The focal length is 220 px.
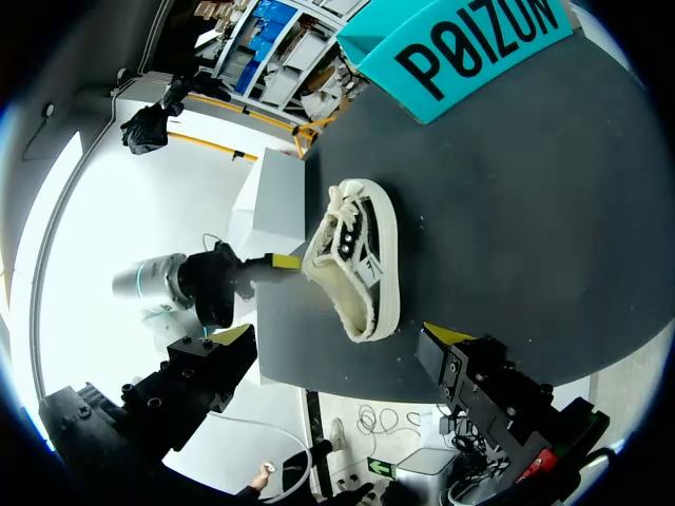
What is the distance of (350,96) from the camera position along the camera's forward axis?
1.52 meters

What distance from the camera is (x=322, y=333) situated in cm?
43.1

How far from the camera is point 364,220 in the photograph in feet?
1.03

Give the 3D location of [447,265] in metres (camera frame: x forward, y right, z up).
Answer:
(0.250, 0.136, -0.019)

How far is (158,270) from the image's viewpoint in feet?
0.86

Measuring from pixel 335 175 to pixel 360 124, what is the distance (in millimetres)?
138

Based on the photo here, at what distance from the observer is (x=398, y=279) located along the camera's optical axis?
0.31m

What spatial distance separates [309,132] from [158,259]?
7.522 feet

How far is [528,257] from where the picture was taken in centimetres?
16.7

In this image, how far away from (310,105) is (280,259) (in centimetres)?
244.6

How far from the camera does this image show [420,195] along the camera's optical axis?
30.2 centimetres

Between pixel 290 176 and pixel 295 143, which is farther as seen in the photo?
pixel 295 143

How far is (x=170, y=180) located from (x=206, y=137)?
650 millimetres

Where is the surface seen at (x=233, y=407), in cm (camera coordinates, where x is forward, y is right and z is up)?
(120.4, -76.4, -116.5)

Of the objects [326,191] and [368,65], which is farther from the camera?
[326,191]

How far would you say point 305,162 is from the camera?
67.2 centimetres

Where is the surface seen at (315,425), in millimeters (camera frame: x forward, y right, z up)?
(1441, -180, -1483)

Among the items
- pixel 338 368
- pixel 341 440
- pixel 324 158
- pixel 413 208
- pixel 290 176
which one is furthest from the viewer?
pixel 341 440

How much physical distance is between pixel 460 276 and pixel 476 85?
0.945 ft

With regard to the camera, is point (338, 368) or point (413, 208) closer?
point (413, 208)

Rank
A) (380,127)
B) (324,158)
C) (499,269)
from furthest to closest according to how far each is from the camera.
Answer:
(324,158)
(380,127)
(499,269)

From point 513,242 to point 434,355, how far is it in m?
0.19

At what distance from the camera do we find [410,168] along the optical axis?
0.33 m
